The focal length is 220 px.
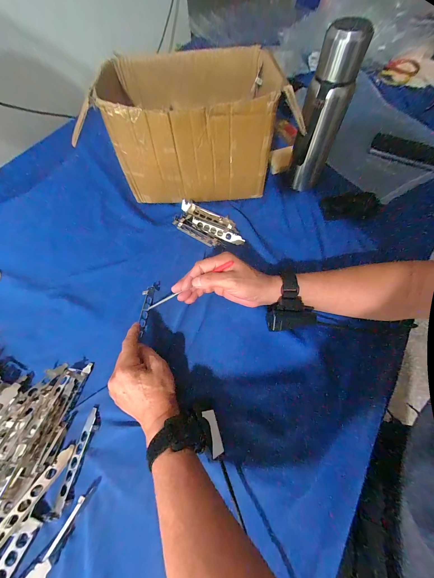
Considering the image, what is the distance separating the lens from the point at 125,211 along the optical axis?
488 mm

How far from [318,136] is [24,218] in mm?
647

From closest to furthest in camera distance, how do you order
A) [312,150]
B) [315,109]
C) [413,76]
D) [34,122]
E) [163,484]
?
[163,484] → [315,109] → [312,150] → [413,76] → [34,122]

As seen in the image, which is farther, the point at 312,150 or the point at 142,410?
the point at 312,150

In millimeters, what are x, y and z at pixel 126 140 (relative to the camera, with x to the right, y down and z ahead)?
(-153, -251, 373)

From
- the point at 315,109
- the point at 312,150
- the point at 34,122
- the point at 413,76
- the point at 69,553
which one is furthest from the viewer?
the point at 34,122

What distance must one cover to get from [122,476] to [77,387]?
0.467ft

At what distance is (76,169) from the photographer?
513 millimetres

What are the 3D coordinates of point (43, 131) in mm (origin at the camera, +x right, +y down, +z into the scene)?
(-598, -541, 759)

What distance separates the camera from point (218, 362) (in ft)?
1.185

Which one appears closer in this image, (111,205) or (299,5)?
(111,205)

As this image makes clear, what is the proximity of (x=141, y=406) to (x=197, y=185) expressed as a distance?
40.4 centimetres

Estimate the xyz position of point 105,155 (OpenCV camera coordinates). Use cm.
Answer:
(-23.9, -28.8, 47.4)

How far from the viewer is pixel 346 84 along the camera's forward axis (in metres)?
0.339

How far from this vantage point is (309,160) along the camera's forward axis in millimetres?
460

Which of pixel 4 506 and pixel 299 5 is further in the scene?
pixel 299 5

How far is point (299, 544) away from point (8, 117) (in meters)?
1.215

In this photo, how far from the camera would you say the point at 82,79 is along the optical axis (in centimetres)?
87.2

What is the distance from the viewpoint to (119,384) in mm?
284

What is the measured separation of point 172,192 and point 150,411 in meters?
0.405

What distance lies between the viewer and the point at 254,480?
0.969 feet

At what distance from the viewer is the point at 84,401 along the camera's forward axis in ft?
1.105

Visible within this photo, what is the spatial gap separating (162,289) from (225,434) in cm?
25.3
